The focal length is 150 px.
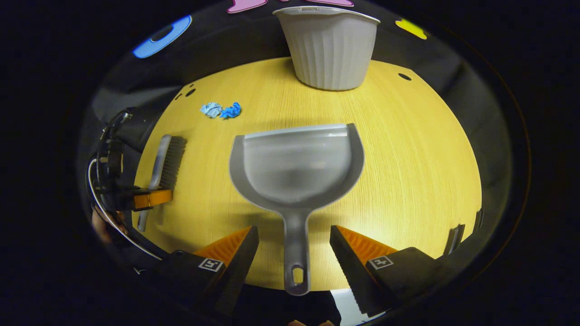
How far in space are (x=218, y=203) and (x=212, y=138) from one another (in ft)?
0.512

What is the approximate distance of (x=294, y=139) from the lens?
0.225 m

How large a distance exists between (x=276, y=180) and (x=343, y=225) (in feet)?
0.394

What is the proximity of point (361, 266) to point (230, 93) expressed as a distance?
0.455 meters

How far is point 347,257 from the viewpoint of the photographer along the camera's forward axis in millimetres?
87

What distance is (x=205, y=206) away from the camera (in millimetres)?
213

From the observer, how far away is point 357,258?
7.6 cm

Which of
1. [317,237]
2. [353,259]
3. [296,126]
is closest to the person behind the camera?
[353,259]

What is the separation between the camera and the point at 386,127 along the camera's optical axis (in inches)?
8.52

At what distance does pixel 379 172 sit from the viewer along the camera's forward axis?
0.621 ft

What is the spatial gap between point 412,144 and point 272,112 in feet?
0.924

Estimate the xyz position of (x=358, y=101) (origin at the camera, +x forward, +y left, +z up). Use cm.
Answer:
(24.9, -14.1, 15.5)

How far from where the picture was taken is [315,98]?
270 millimetres

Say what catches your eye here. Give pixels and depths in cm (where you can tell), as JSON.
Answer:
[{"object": "ribbed pale garbage bin", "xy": [331, 50]}, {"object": "broom", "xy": [165, 163]}, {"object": "grey dustpan", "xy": [297, 165], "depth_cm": 21.4}]

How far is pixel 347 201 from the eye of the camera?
183 mm

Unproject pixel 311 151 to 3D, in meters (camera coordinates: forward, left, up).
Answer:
(0.218, -0.031, 0.025)

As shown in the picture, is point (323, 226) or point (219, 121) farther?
point (219, 121)

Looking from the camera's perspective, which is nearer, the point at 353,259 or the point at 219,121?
the point at 353,259
